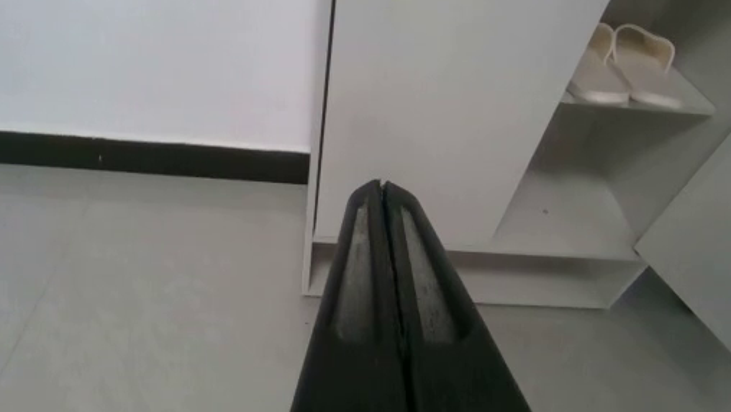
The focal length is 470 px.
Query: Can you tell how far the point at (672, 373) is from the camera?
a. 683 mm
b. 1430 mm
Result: a.
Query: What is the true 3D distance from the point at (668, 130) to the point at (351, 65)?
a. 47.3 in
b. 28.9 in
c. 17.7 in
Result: c.
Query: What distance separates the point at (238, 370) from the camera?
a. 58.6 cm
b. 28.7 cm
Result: a.
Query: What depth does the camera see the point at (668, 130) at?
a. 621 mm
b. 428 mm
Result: a.
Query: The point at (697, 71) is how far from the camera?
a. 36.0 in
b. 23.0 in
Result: b.
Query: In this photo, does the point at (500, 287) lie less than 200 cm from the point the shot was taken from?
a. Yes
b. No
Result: a.
